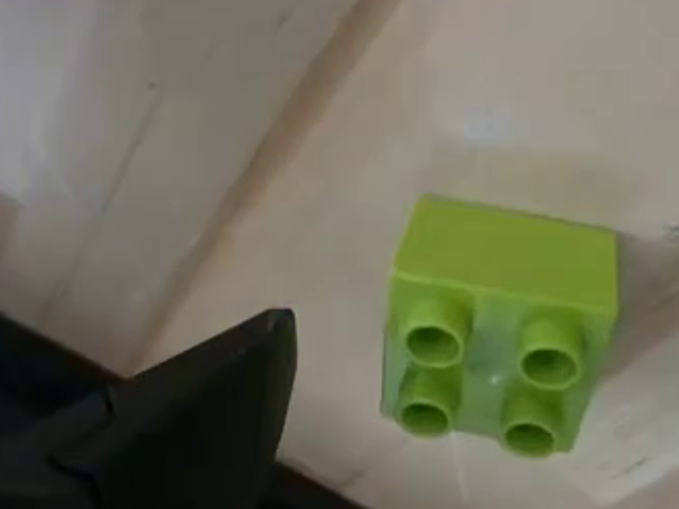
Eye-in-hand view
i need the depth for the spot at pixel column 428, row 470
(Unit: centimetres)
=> 14.9 centimetres
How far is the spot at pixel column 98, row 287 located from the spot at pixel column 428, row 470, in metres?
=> 0.078 metres
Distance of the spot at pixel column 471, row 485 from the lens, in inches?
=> 5.8 inches
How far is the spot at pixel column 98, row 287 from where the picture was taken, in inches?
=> 5.5 inches
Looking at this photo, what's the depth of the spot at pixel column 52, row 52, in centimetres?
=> 10.8 centimetres
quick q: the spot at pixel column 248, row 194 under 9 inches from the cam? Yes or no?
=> yes
